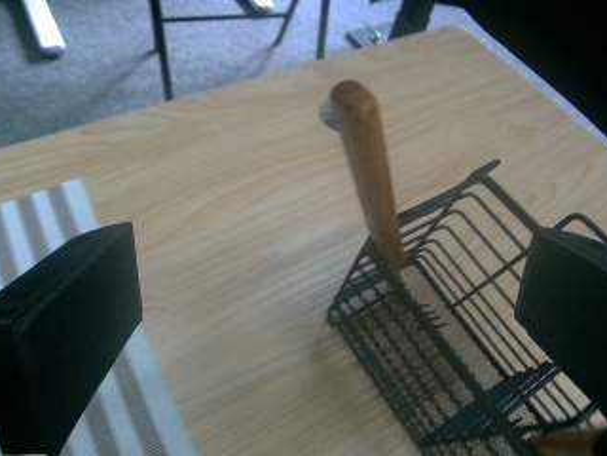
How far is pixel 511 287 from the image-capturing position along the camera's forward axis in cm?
33.4

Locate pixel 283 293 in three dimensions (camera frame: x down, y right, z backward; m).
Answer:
(0.048, -0.015, -0.304)

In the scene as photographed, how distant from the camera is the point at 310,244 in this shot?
12.99 inches

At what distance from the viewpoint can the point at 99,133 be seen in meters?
0.355

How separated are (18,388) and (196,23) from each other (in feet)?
5.301

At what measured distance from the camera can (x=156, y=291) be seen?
28.8cm

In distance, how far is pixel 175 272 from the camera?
298 millimetres

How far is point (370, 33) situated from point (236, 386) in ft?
5.187

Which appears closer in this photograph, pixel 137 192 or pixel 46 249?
pixel 46 249

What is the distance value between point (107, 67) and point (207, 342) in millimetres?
1276

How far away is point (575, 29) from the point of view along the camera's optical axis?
3.619 feet

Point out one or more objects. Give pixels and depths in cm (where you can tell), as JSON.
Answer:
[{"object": "upright wooden handle", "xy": [368, 171], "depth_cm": 13.9}, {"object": "basket", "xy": [458, 371]}]

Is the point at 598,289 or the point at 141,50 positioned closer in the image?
the point at 598,289

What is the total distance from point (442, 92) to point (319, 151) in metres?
0.178

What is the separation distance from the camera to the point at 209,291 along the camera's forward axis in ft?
0.967

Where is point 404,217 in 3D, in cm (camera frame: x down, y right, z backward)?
(-0.5, 4.9, -20.0)

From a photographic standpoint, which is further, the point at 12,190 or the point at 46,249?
the point at 12,190

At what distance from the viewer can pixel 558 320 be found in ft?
0.266
